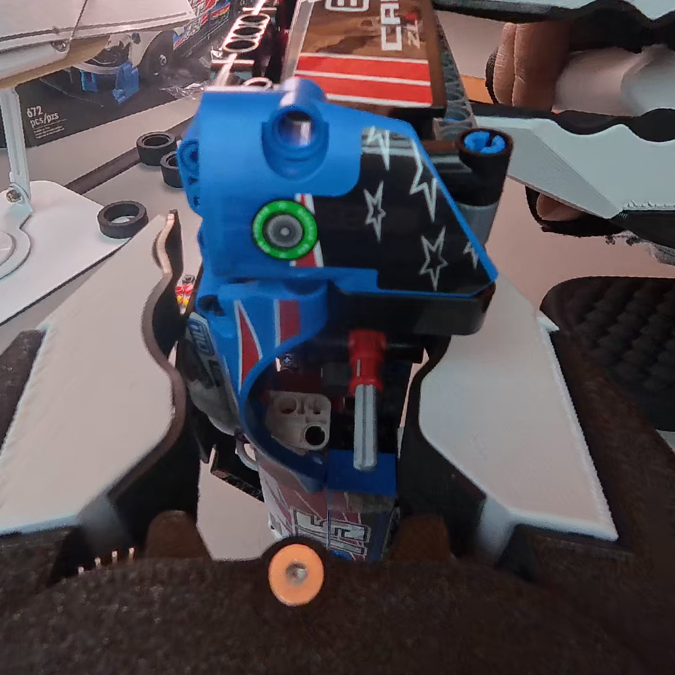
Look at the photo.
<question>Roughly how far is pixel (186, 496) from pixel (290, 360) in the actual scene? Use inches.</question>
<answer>The distance of pixel (186, 496) from pixel (290, 360) is about 1.3 inches.</answer>
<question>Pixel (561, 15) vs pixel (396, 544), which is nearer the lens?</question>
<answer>Checking pixel (561, 15) against pixel (396, 544), the one with less depth is pixel (396, 544).</answer>
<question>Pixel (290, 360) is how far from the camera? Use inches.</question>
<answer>The estimated depth of pixel (290, 360) from the camera is 4.0 inches.</answer>
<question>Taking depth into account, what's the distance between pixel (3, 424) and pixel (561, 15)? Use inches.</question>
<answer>The distance from pixel (3, 424) to pixel (561, 15) is 5.1 inches.</answer>
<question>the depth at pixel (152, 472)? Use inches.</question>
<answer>Seen from the camera, pixel (152, 472) lies at a depth of 2.7 inches.</answer>
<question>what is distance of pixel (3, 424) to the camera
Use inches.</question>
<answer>The camera sees pixel (3, 424) at a depth of 2.8 inches.</answer>
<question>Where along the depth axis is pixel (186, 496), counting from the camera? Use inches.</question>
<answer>The estimated depth of pixel (186, 496) from the camera is 3.2 inches.</answer>
